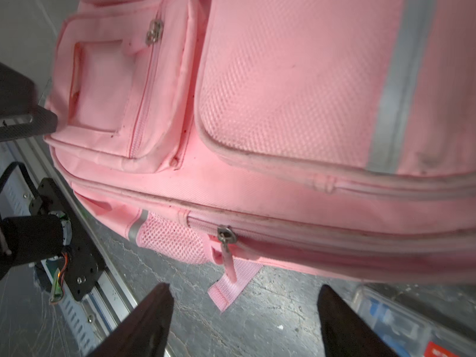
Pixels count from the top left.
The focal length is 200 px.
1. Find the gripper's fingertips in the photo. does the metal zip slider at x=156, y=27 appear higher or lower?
Higher.
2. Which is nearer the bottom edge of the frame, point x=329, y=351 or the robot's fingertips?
Point x=329, y=351.
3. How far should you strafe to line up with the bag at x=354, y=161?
0.043 metres to the right.
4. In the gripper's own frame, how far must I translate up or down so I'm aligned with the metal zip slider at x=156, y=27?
0.112 metres up.
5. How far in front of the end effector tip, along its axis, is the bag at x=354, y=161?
0.008 metres.
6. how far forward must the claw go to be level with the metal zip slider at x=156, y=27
0.106 metres.
